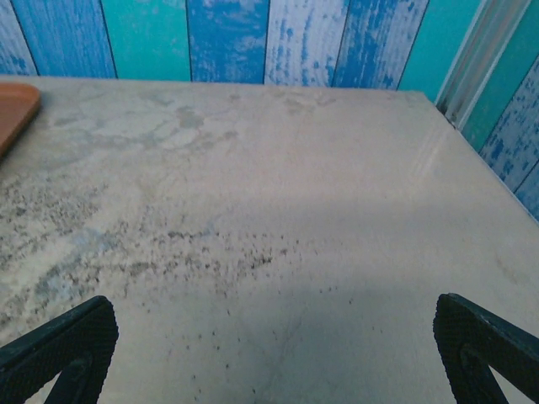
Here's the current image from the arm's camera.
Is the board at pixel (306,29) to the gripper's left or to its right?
right
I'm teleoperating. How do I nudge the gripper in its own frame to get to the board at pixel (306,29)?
right by 38 mm; up by 72 mm; forward by 385 mm
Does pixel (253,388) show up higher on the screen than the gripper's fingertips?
no
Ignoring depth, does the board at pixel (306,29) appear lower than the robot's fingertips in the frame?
no
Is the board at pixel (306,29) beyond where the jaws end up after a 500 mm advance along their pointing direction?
no
